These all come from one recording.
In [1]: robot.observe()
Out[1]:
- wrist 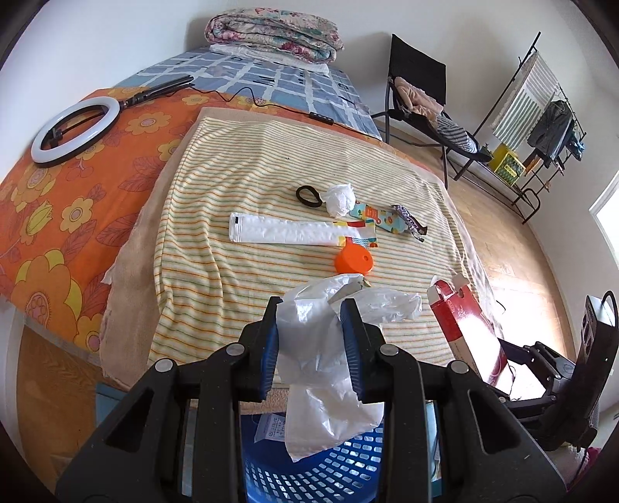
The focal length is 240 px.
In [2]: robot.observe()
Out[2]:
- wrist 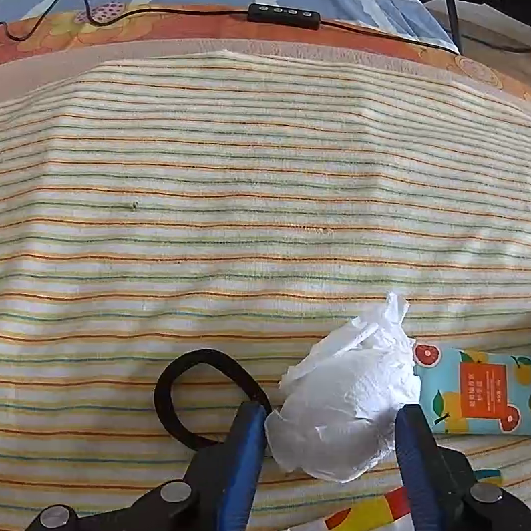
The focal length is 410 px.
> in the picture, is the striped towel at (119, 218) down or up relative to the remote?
down
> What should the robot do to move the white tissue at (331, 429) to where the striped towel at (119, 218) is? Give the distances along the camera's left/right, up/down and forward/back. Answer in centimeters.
left by 9.0; up by 7.1; forward by 4.9
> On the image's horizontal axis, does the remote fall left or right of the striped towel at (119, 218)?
right
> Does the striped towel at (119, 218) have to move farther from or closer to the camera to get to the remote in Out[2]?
farther
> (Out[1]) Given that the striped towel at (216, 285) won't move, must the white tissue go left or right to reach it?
left
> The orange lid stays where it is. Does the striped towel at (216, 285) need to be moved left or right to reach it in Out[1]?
right
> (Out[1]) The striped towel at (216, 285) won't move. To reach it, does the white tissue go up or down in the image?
down
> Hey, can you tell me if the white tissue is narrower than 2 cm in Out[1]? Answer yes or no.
No.
